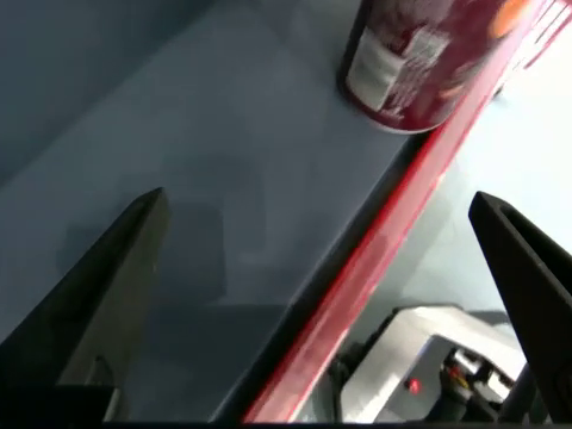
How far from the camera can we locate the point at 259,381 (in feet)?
0.510

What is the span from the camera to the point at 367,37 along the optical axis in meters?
0.176

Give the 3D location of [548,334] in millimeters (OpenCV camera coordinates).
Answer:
(60, 28, 87)

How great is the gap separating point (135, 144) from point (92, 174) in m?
0.024

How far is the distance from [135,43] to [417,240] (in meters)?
1.134

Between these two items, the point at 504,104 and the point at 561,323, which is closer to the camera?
the point at 561,323

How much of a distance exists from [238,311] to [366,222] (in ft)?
0.240

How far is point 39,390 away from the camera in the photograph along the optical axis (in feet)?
0.207

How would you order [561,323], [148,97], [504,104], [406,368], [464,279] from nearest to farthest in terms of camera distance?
1. [561,323]
2. [148,97]
3. [406,368]
4. [464,279]
5. [504,104]

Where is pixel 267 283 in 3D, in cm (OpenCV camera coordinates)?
(-0.8, 3.0, 16.8)

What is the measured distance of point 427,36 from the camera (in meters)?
0.155

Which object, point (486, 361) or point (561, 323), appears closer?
point (561, 323)

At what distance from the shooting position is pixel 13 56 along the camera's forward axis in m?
0.207

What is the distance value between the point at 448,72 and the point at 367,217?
0.240ft

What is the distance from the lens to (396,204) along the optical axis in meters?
0.193

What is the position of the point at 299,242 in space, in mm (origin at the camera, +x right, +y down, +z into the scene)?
(6, 13, 177)

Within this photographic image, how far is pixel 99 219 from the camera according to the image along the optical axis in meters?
0.176

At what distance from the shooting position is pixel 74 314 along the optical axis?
0.079 m

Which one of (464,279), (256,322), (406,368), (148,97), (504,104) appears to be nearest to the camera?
(256,322)

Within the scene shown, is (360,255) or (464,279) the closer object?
(360,255)

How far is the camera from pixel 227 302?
16.5cm

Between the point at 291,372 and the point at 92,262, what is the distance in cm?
10.2

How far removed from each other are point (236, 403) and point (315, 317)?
4.7 centimetres
